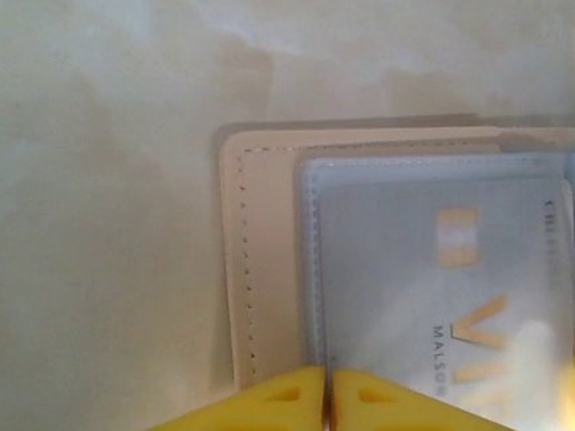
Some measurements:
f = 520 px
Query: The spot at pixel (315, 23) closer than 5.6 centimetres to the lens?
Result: Nope
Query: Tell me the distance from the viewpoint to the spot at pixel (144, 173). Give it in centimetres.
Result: 8.9 centimetres
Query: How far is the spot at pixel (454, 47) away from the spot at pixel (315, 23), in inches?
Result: 1.3 inches
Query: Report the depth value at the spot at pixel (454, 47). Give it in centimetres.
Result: 10.9 centimetres
